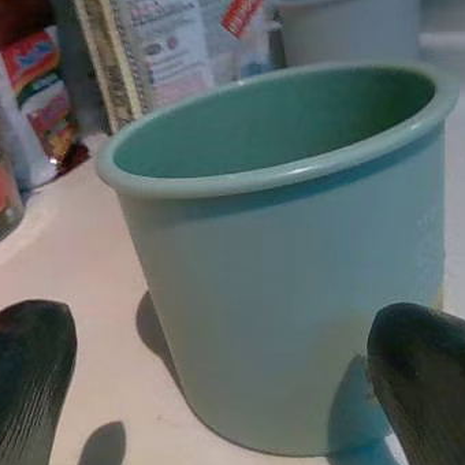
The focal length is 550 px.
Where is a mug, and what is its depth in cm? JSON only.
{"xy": [279, 196], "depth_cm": 10.7}
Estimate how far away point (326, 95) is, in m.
0.159
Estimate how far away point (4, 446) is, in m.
0.068
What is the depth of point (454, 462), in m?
0.076
